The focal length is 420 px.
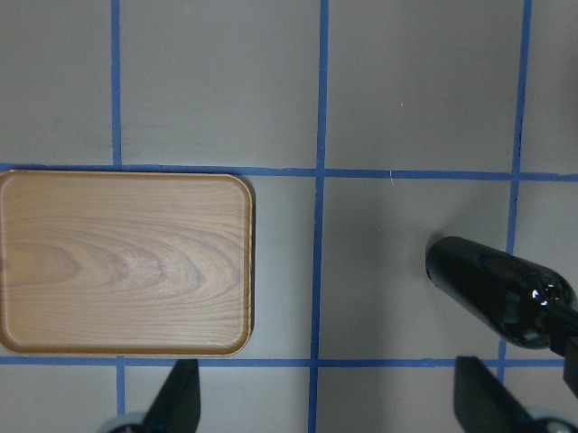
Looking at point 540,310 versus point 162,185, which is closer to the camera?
point 540,310

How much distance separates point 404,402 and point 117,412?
366 mm

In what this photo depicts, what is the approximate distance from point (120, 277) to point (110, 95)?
218 millimetres

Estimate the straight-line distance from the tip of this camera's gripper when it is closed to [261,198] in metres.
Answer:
0.364

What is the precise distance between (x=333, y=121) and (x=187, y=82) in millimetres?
180

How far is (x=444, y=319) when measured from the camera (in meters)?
0.534

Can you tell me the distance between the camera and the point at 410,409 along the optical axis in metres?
0.544

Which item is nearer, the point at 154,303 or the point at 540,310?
the point at 540,310

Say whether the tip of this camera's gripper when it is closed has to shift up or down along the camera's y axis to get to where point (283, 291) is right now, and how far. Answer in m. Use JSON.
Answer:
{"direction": "down", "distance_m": 0.035}

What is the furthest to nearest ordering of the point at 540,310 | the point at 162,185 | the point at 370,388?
the point at 370,388
the point at 162,185
the point at 540,310

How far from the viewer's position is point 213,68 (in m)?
0.495

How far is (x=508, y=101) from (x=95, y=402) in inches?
25.02

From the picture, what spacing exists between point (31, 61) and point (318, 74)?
336 millimetres

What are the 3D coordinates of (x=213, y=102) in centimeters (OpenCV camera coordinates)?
(-9.3, -13.8, 49.9)

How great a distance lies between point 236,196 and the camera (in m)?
0.508

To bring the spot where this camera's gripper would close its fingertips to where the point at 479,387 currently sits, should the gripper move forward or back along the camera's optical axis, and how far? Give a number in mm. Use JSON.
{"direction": "back", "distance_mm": 33}

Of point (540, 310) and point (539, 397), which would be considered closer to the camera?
point (540, 310)

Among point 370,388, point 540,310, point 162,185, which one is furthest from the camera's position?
point 370,388

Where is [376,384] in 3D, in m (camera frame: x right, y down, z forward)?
(0.109, 0.215, 0.539)

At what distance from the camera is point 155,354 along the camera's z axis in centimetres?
52.3

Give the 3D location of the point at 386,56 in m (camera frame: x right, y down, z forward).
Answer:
(0.113, -0.194, 0.501)

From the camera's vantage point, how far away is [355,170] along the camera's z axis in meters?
0.513

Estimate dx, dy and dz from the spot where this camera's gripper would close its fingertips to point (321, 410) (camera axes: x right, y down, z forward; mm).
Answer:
(27, 191, 379)

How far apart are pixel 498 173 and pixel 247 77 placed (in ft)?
1.082

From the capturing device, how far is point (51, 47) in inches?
19.11

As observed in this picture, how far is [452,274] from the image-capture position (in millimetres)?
435

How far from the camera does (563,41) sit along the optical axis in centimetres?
50.8
